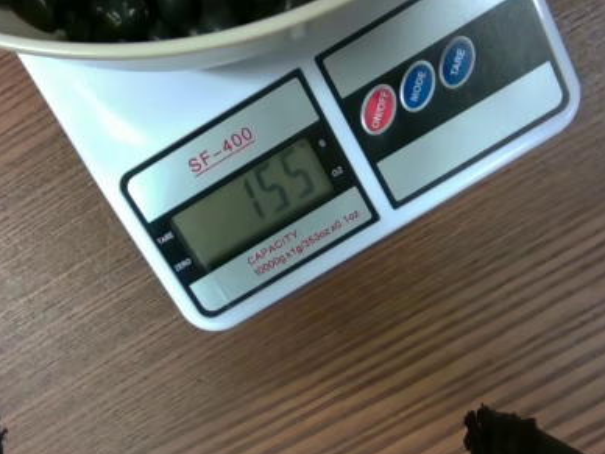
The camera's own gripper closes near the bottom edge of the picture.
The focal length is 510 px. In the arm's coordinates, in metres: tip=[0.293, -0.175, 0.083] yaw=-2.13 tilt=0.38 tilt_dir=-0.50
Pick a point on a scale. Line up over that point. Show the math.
Scale: pixel (268, 159)
Where the gripper would land: (250, 326)
Gap right in the picture ≈ 0.006 m
Gap up in the picture ≈ 0.059 m
Picture right, in the arm's axes = (cos(yaw), sin(yaw)) = (cos(-2.13), sin(-2.13)) = (-0.531, -0.848)
Picture up, in the arm's axes = (-sin(yaw), cos(yaw)) = (0.848, -0.531)
Move = gap right · picture right + gap up · picture up = 0.006 · (-0.531, -0.848) + 0.059 · (0.848, -0.531) = (0.047, -0.036) m
Goal = tip + move = (0.293, -0.175) + (0.047, -0.036) = (0.340, -0.211) m
Length of the move = √(0.047² + (-0.036)²) = 0.059 m
Lined up before the move (within 0.02 m)? 0.059 ≥ 0.02, so no
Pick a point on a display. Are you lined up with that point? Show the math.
Display: pixel (283, 186)
Where the gripper would land: (250, 326)
Gap right in the picture ≈ 0.010 m
Gap up in the picture ≈ 0.051 m
Picture right, in the arm's axes = (cos(yaw), sin(yaw)) = (cos(-2.13), sin(-2.13)) = (-0.531, -0.848)
Picture up, in the arm's axes = (-sin(yaw), cos(yaw)) = (0.848, -0.531)
Move = gap right · picture right + gap up · picture up = 0.010 · (-0.531, -0.848) + 0.051 · (0.848, -0.531) = (0.038, -0.036) m
Goal = tip + move = (0.293, -0.175) + (0.038, -0.036) = (0.331, -0.211) m
Length of the move = √(0.038² + (-0.036)²) = 0.052 m
Lined up (within 0.02 m)? 0.052 ≥ 0.02, so no
